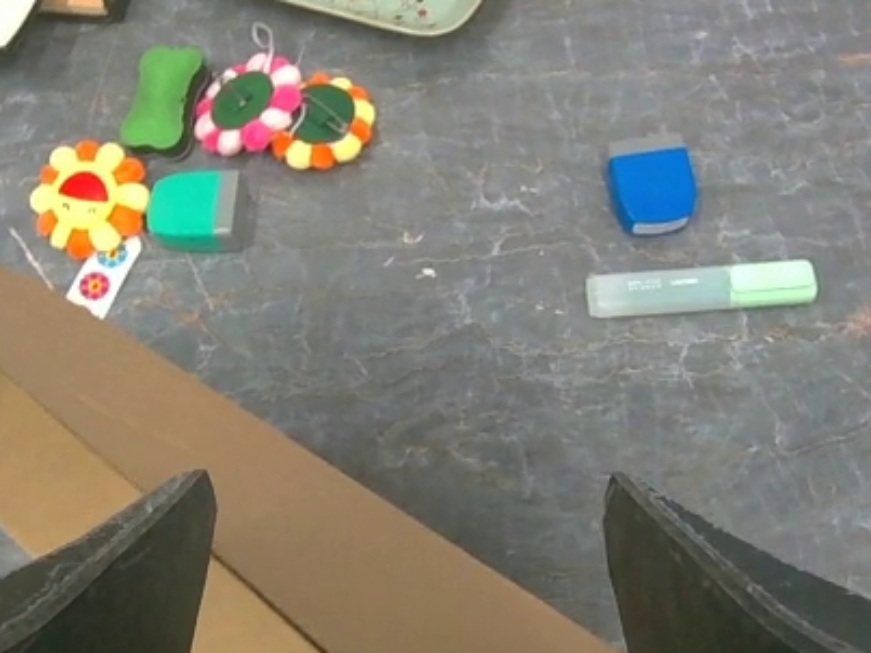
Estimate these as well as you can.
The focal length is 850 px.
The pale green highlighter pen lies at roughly 43.2 centimeters from the camera.
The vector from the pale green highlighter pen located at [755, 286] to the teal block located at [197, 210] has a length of 30.2 centimeters.
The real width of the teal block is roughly 5.6 centimeters.
